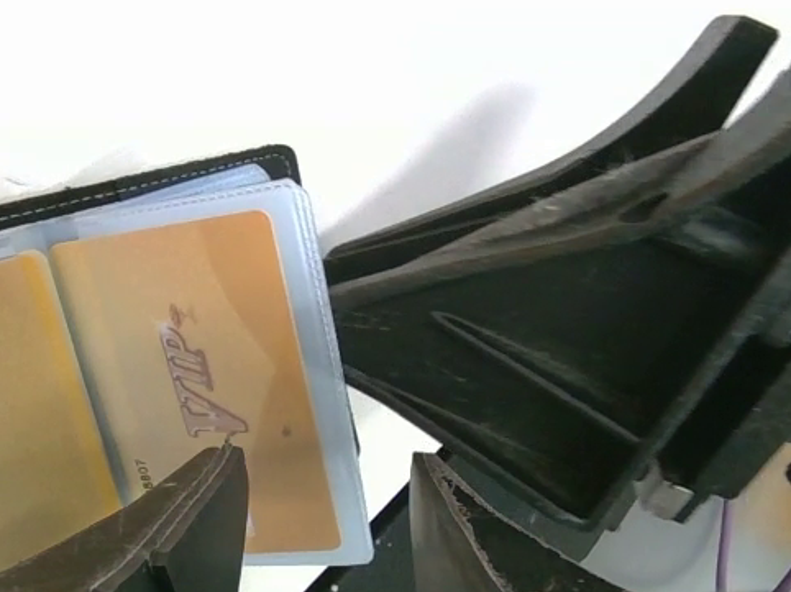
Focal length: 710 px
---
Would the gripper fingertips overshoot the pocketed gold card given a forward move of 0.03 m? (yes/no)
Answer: Yes
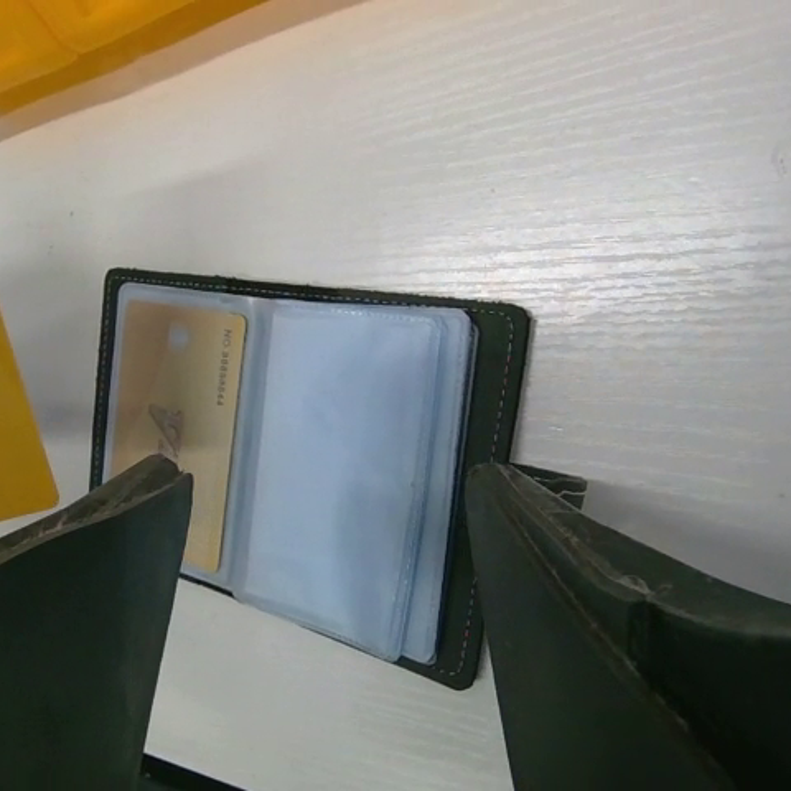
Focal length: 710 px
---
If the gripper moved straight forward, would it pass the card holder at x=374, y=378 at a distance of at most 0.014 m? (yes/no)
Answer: No
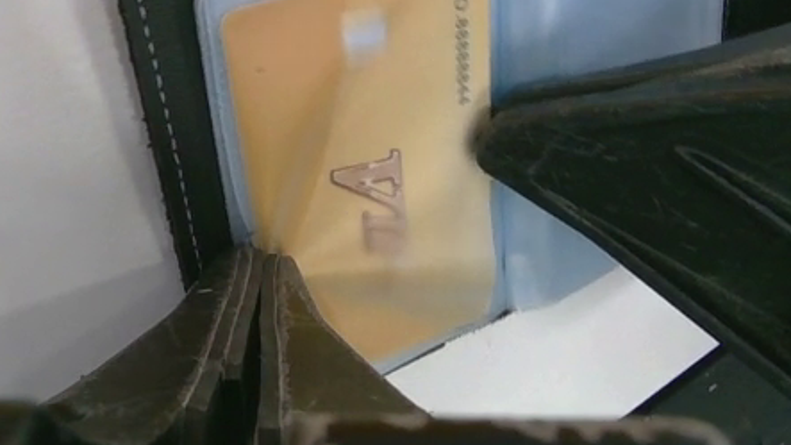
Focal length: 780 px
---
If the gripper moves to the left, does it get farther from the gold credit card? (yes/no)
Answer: Yes
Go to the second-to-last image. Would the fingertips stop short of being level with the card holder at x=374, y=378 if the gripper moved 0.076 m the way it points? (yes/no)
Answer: No
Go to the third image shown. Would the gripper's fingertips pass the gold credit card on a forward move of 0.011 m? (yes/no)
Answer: No
